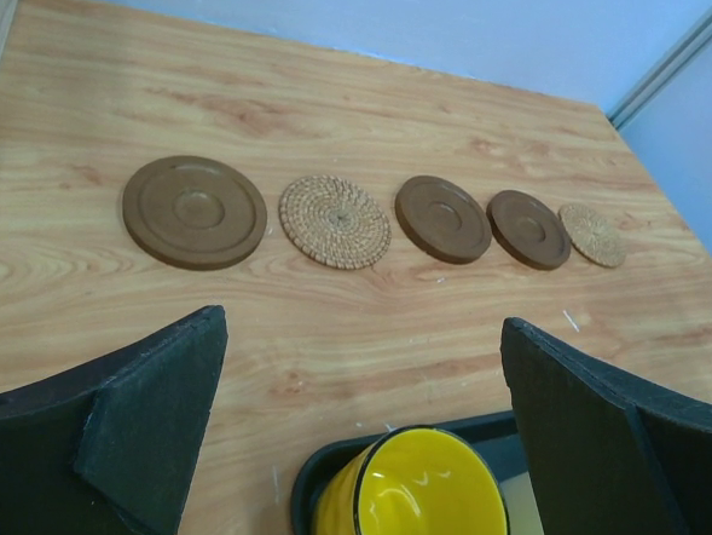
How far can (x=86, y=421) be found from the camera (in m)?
0.077

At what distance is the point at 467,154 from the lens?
591mm

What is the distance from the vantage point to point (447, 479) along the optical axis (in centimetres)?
27.6

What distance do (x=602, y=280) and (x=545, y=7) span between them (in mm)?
390

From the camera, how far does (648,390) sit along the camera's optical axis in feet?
0.283

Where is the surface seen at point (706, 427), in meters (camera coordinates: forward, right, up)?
(0.062, 0.047, -0.022)

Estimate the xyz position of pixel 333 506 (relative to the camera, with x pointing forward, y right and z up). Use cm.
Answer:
(25.0, -1.2, -12.6)

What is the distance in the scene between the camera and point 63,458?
0.072 meters

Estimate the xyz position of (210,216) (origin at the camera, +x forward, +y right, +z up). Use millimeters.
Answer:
(381, -117, 41)

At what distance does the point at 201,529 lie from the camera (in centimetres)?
26.6

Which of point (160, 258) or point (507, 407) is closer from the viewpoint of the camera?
point (160, 258)

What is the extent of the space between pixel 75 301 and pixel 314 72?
38.4 centimetres

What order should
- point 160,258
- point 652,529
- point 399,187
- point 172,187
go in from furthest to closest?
1. point 399,187
2. point 172,187
3. point 160,258
4. point 652,529

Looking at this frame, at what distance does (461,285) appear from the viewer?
0.456 m

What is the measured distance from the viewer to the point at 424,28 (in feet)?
2.034

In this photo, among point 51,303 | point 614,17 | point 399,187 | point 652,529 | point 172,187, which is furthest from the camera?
point 614,17

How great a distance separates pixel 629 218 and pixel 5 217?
0.717 meters

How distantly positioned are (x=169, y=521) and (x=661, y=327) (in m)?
0.594

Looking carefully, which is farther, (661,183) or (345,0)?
(661,183)

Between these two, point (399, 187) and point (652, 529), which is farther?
point (399, 187)

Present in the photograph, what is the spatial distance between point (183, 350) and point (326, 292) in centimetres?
27.6

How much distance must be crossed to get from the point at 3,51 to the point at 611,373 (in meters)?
0.508

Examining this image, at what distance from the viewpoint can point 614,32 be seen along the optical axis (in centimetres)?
71.6
